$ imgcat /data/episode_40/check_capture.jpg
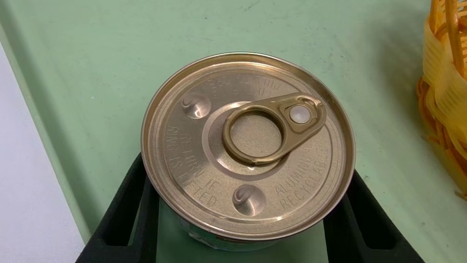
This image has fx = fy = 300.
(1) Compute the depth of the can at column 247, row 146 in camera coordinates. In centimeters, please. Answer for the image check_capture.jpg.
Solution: 9.4 centimetres
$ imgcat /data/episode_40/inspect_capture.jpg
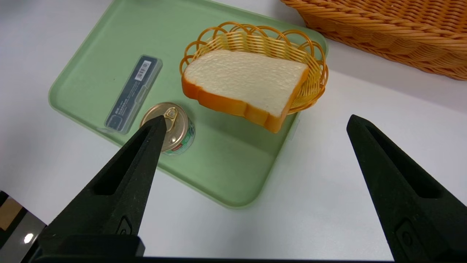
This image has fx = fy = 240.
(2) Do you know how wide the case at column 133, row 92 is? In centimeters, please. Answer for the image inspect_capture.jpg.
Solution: 3.7 centimetres
